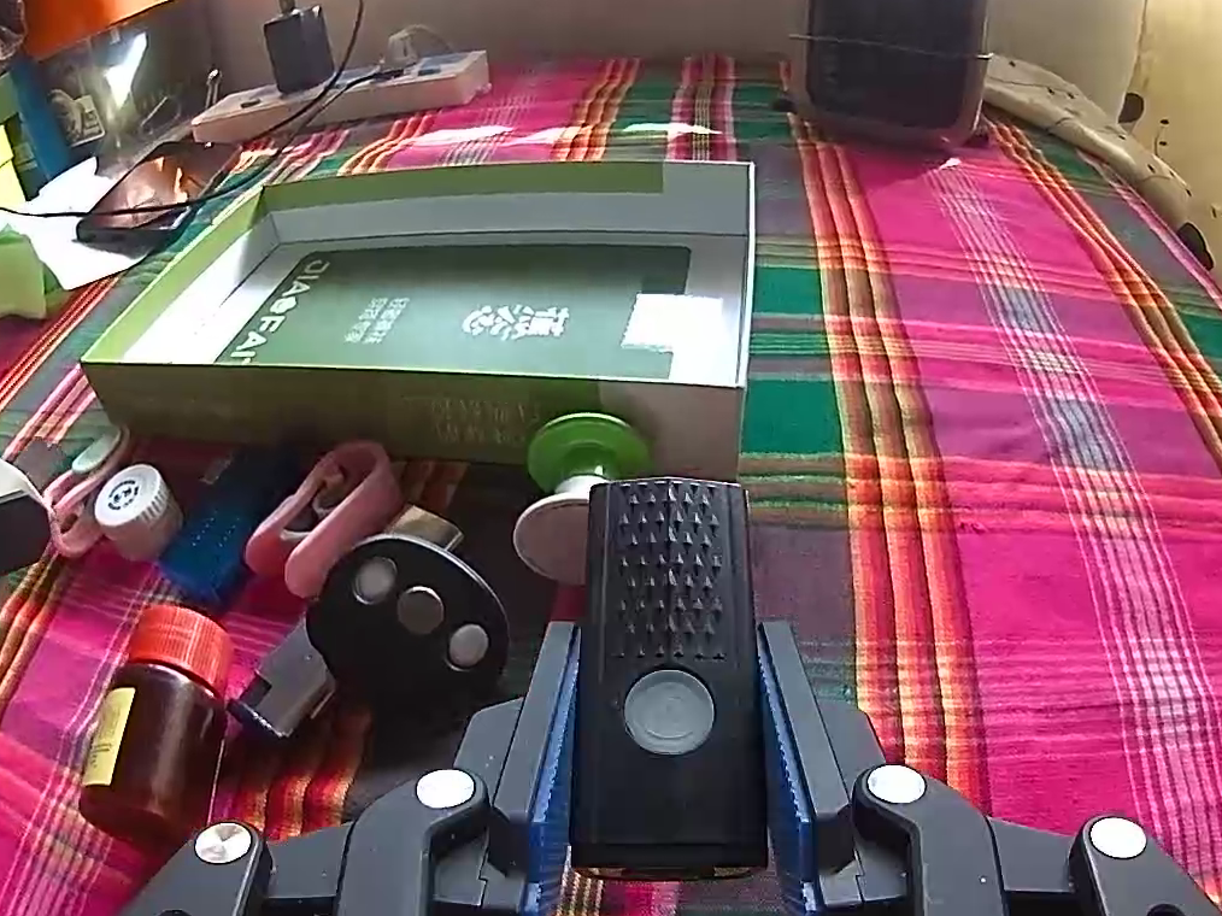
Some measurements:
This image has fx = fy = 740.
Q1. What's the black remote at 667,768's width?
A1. 25mm.

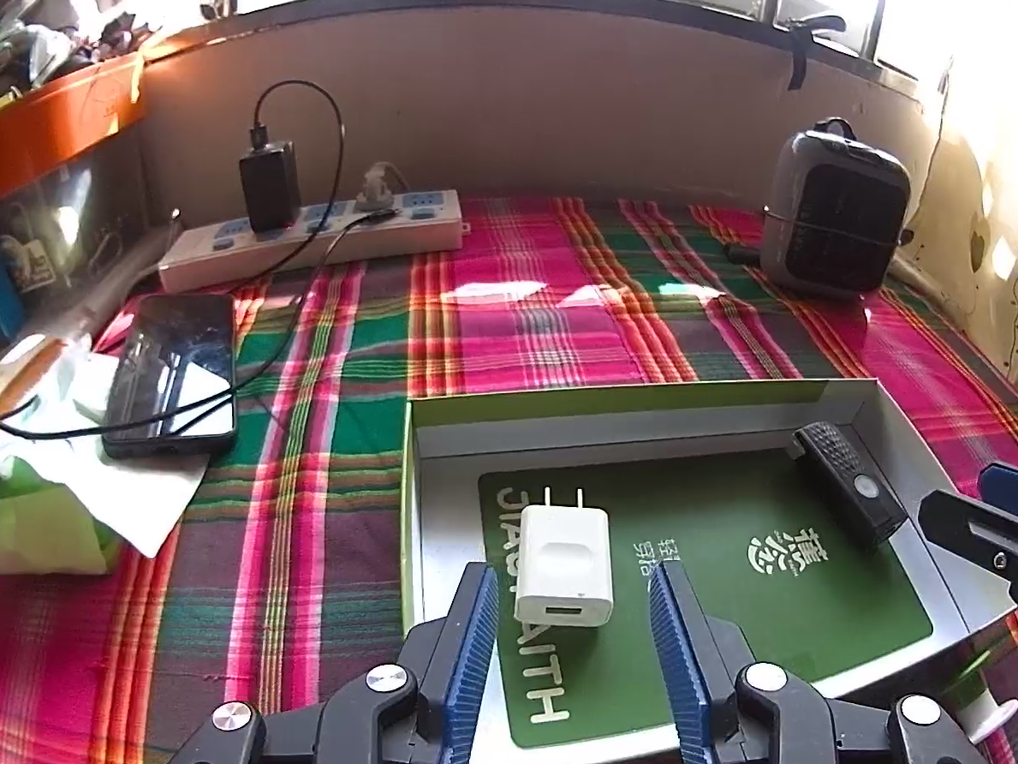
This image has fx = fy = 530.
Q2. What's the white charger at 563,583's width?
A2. 32mm.

